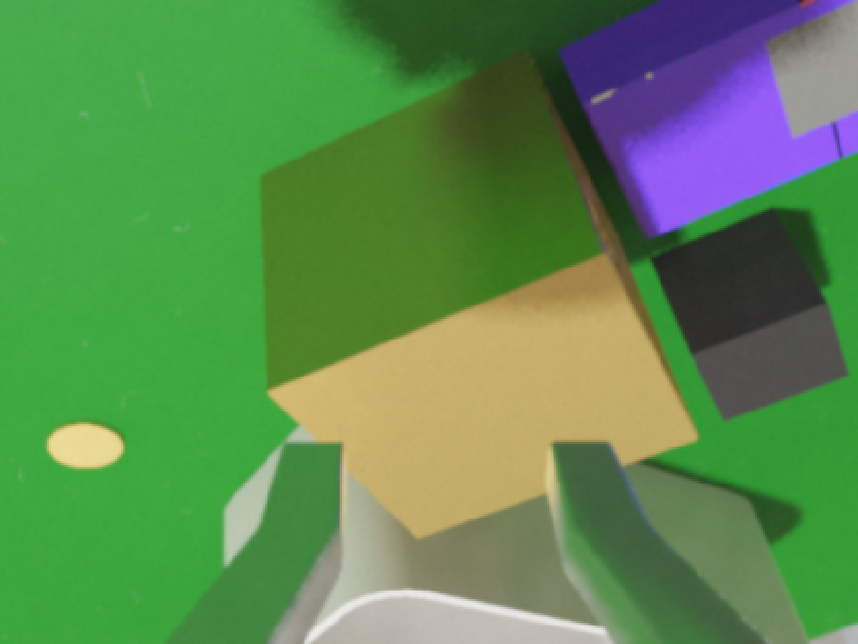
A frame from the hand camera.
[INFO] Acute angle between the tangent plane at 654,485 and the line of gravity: 0 deg
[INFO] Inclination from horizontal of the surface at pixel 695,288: 90 deg
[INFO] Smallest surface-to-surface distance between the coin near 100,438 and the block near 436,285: 0.10 m
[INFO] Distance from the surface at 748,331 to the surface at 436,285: 0.11 m
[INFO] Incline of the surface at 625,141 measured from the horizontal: 0 deg
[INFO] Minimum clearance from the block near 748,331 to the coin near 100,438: 0.18 m
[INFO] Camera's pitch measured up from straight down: 50 deg
